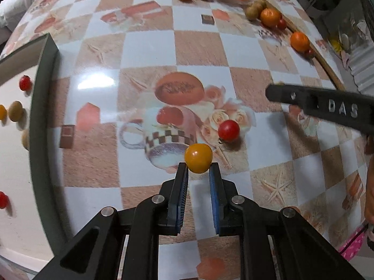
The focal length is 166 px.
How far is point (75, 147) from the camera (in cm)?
13.4
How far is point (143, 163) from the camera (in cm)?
14.7
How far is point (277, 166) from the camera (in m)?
0.17
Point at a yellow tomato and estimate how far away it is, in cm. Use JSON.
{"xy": [198, 158], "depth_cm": 11.6}
